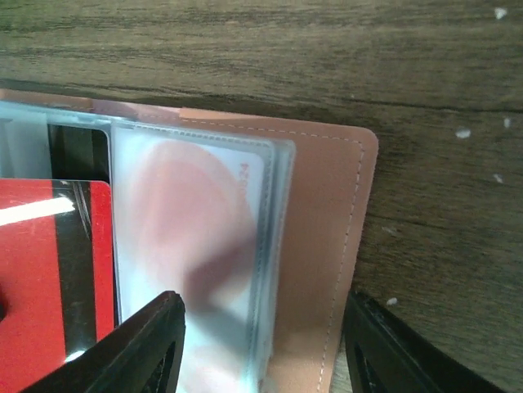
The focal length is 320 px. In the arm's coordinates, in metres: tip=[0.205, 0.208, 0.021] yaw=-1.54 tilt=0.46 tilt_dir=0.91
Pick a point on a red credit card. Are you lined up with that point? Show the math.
Red credit card: pixel (57, 298)
Going straight down, the gripper lands at: (267, 308)
Gap right in the image ~ -0.074 m
Gap up in the image ~ -0.005 m, ignoring height (the point only appears above the landing spot because of the viewpoint)
Image right, in the arm's axes = (cos(yaw), sin(yaw)) = (cos(-1.54), sin(-1.54)) = (0.031, -1.000)
Image up, in the arm's axes = (-sin(yaw), cos(yaw)) = (1.000, 0.031)
Move = gap right * image right + gap up * image up = -0.074 * (0.031, -1.000) + (-0.005) * (1.000, 0.031) = (-0.007, 0.074) m
Target = tip + move = (0.205, 0.208) + (-0.007, 0.074) = (0.198, 0.282) m
Distance to move = sqrt((-0.007)**2 + 0.074**2) = 0.074 m
Lined up (within 0.02 m)? 0.074 >= 0.02, so no
